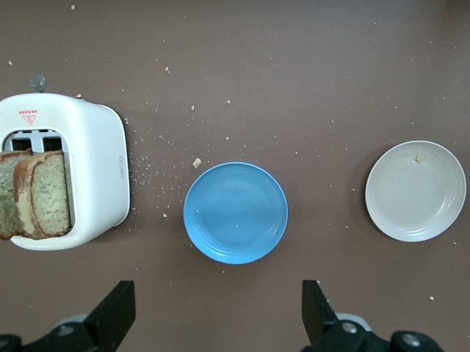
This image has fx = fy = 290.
Input: Someone directly in front of the camera, looking back at it, wants to face the white toaster. Should they turn left or right?
Output: right
Input: If a curtain were drawn across the photo starting from the right edge, would the white toaster be hidden before the centre is?
Output: no
